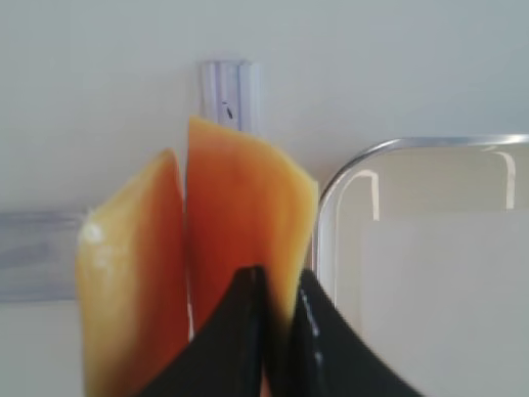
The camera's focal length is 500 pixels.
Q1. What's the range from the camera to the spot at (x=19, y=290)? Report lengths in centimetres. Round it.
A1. The spot at (x=19, y=290) sits about 19 cm away.

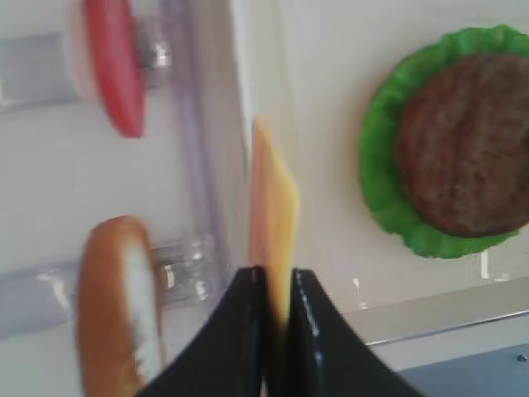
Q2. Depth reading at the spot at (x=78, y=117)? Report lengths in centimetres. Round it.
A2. 26 cm or so.

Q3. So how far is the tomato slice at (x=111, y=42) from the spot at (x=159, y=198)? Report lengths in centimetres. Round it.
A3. It's about 11 cm.

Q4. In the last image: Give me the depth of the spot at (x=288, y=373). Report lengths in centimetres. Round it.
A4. It's roughly 10 cm from the lens.

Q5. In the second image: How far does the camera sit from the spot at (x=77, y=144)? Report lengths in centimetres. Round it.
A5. 26 cm.

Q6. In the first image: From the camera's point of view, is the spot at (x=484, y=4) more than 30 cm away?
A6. no

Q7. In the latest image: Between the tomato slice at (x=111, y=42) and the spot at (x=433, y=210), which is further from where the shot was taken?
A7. The spot at (x=433, y=210), by depth.

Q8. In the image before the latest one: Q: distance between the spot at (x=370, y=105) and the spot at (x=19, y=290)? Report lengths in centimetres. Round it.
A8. Straight line: 14 cm.

